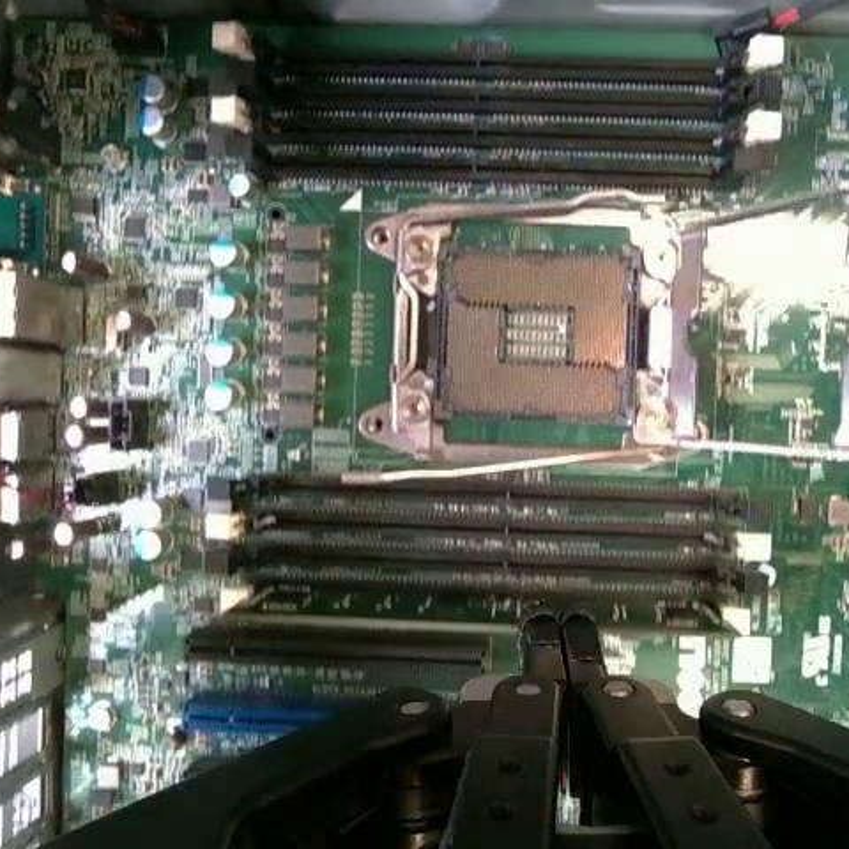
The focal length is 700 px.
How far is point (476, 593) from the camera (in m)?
0.207
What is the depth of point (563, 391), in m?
0.204
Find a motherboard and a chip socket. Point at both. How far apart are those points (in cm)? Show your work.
Motherboard: at (487, 326), depth ≈ 20.4 cm
Chip socket: at (535, 336), depth ≈ 20.5 cm
Offset across the image ≈ 1.4 cm
Depth offset = 20.5 - 20.4 = 0.1 cm
Total distance = √(offset across the image² + depth offset²) = √(1.4² + 0.1²) = 1.4 cm
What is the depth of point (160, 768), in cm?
21.3
